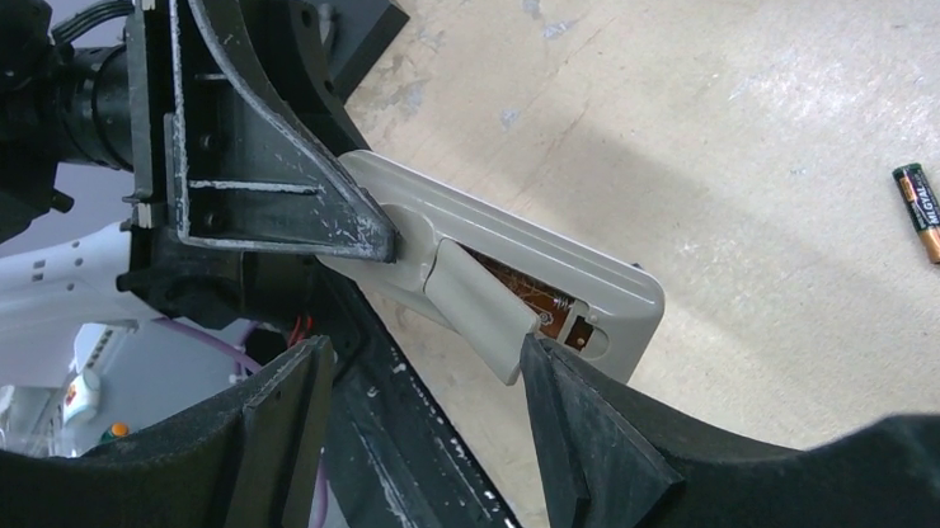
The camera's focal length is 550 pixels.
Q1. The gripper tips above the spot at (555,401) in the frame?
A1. Yes.

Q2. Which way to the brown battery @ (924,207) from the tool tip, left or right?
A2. Right, no doubt.

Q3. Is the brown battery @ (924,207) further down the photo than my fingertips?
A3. No.

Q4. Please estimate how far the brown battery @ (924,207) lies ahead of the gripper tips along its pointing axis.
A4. About 0.079 m, forward only.

